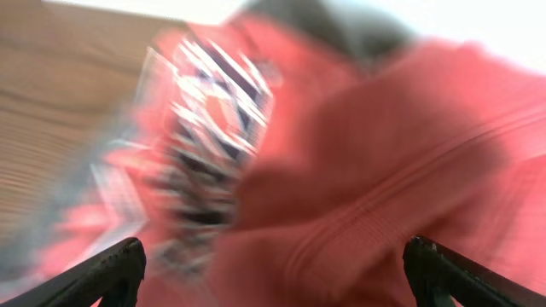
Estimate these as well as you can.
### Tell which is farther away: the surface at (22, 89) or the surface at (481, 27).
surface at (22, 89)

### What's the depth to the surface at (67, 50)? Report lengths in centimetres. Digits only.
34.3

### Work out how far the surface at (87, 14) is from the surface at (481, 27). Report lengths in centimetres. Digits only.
44.1

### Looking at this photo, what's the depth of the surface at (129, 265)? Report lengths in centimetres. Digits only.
8.6

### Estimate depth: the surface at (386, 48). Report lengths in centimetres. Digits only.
27.5

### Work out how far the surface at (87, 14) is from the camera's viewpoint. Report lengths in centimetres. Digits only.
35.6

